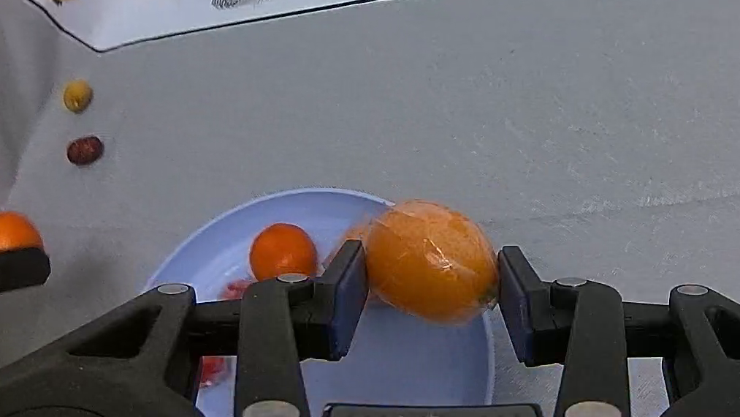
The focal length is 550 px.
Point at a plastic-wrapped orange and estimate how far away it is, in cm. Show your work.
Location: (428, 257)
Endpoints: (414, 314), (451, 209)
Size in pixels = sqrt((451 - 414)**2 + (314 - 209)**2) = 111 px
Real size ~ 2.9 cm
Distance from the camera = focal length * real size / size in pixels = 550 * 2.9 / 111 = 14.4 cm
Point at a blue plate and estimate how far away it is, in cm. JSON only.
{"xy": [403, 359], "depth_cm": 24.4}
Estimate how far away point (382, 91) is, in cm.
37.0
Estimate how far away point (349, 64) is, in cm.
39.4
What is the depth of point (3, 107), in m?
0.39
